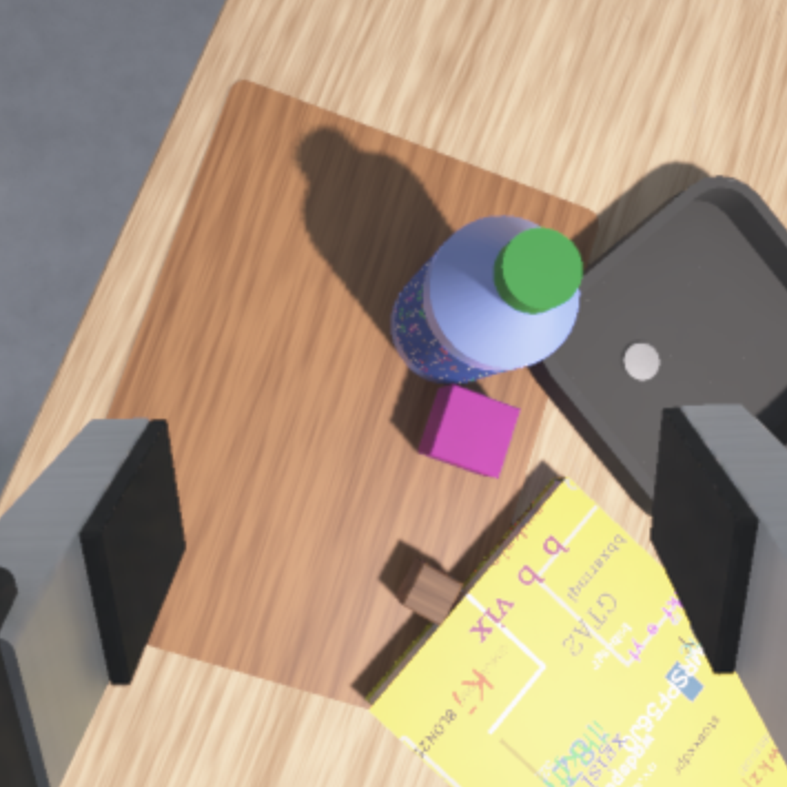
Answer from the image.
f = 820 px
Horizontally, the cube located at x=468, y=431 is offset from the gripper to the right.
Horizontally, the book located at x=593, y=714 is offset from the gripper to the right.
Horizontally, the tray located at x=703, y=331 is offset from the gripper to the right.
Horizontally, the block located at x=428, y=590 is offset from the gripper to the right.
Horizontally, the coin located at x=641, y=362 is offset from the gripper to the right.
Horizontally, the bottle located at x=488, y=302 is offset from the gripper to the right.
